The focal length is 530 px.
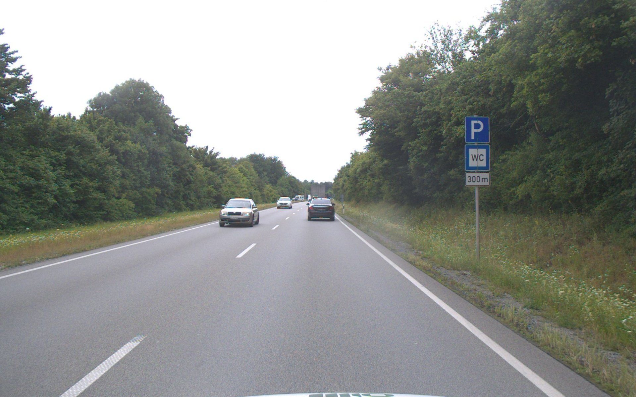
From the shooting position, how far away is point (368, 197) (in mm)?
73593

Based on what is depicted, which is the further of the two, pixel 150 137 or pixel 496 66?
pixel 150 137

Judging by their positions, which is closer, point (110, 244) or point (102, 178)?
point (110, 244)

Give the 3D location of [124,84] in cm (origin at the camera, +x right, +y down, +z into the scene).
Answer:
(-2375, -1264, 6389)

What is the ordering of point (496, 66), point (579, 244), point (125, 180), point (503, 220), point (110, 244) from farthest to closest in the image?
point (125, 180), point (503, 220), point (110, 244), point (496, 66), point (579, 244)

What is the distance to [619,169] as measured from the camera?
1205 cm

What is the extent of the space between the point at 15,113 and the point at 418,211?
24385 mm

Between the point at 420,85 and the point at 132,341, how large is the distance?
2944 cm

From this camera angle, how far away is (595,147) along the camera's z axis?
43.8 ft

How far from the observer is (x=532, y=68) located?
50.7 ft

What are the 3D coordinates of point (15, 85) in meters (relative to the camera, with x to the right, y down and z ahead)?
(-16.94, -5.74, 29.42)

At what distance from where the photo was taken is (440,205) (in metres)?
31.2

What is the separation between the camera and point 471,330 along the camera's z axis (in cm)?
623

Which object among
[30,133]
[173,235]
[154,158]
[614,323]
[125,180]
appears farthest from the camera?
[154,158]

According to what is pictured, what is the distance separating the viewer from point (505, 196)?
19387 mm

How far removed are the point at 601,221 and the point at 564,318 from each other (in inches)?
283

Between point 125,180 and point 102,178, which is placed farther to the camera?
point 125,180

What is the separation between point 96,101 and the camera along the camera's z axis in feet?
198

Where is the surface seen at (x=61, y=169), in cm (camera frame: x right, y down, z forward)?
(-1676, -156, 3421)

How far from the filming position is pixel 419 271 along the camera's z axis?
11273mm

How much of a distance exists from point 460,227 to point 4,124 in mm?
24748

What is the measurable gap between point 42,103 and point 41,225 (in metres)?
6.78

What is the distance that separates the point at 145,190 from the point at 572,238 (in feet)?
131
